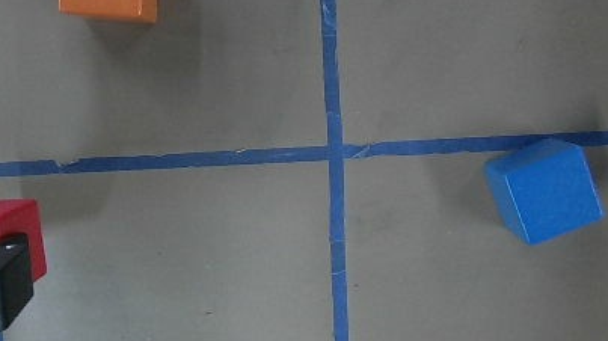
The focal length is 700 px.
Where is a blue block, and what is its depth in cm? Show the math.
Position in the image: (542, 186)
Endpoints: (498, 207), (589, 173)
Size in the image = √((589 − 498)² + (207 − 173)²) = 97 px
Real size ≈ 5.8 cm
Depth = focal length × real size / size in the image = 700 × 5.8 / 97 = 41.9 cm
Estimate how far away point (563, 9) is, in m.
0.452
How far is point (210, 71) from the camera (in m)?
0.463
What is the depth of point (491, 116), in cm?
46.5
